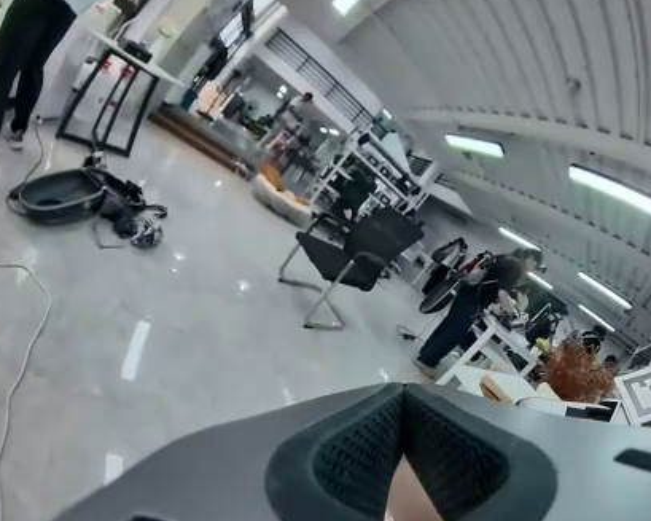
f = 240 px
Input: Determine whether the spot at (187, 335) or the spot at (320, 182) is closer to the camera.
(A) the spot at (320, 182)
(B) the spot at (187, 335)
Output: B
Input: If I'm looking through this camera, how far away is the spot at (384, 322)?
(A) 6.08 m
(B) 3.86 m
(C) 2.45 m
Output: C
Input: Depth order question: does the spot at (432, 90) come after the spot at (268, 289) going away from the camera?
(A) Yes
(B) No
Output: A
